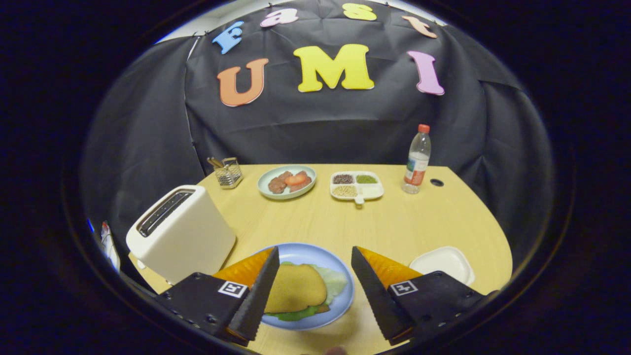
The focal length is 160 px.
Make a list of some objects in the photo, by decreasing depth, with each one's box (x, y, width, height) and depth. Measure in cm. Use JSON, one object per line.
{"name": "tomato slice", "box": [284, 174, 22, 12], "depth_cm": 52.3}
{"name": "brown meat patty", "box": [268, 171, 25, 23], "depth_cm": 51.6}
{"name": "metal wire basket", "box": [214, 158, 29, 31], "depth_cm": 51.1}
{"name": "white divided tray", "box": [330, 171, 54, 34], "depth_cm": 45.1}
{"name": "plastic bottle", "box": [402, 124, 29, 70], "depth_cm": 37.0}
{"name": "blue plate", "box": [262, 243, 92, 87], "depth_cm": 27.3}

